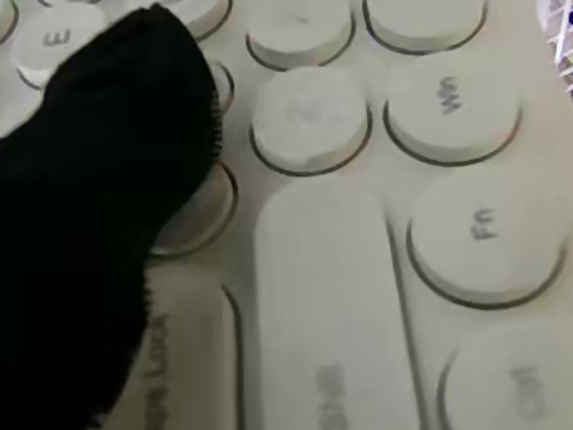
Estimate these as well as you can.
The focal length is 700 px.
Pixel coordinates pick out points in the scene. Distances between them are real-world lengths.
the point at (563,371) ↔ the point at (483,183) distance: 2.6 cm
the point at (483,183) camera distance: 9.3 cm
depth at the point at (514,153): 9.8 cm
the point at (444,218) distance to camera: 9.1 cm
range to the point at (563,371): 8.0 cm
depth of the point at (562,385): 7.9 cm
